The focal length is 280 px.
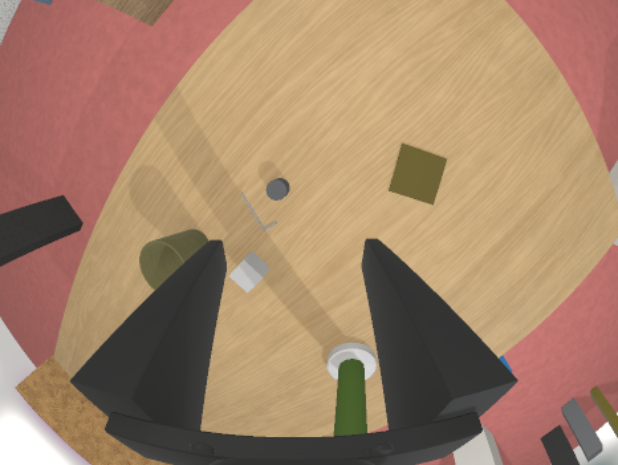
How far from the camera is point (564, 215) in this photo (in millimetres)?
349

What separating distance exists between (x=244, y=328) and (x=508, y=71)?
0.625 m

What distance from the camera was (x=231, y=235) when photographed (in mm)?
433

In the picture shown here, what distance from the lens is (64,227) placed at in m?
1.220

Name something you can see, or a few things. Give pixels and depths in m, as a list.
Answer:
- cube (249,271): 0.403 m
- cup (165,258): 0.407 m
- hex key (256,215): 0.416 m
- tile (418,174): 0.369 m
- cap (277,189): 0.377 m

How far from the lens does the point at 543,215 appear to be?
0.357 m

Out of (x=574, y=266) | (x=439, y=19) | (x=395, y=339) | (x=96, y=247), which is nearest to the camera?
(x=395, y=339)

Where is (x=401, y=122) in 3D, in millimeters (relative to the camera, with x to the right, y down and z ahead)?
(128, -151, 354)

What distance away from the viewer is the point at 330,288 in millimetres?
439

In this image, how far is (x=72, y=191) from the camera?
1322mm

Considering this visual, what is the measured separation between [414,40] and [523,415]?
8.411 ft

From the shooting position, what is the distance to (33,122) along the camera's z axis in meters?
1.217

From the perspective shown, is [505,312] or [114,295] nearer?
[505,312]

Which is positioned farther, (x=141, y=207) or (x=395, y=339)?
(x=141, y=207)

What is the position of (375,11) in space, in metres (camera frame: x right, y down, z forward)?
(0.100, -0.316, 0.307)

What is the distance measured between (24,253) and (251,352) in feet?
4.863

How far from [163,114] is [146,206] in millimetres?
163

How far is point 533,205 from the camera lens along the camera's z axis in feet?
1.166
